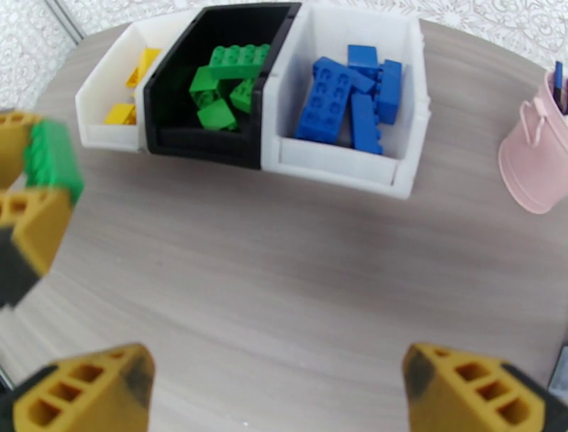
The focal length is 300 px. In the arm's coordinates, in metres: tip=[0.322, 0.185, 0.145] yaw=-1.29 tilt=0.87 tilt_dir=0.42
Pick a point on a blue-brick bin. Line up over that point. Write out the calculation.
Blue-brick bin: pixel (340, 160)
Where the gripper would land: (315, 346)
Error right in the image ≈ 0.028 m
Error up in the image ≈ 0.132 m
Image right, in the arm's axes = (cos(yaw), sin(yaw)) = (cos(-1.29), sin(-1.29)) = (0.277, -0.961)
Image up, in the arm's axes = (-sin(yaw), cos(yaw)) = (0.961, 0.277)
Move = error right · image right + error up · image up = 0.028 · (0.277, -0.961) + 0.132 · (0.961, 0.277) = (0.135, 0.010) m
Target = tip + move = (0.322, 0.185) + (0.135, 0.010) = (0.457, 0.195) m
Length of the move = √(0.135² + 0.010²) = 0.135 m
Lined up before moving (within 0.02 m)? 0.135 ≥ 0.02, so no
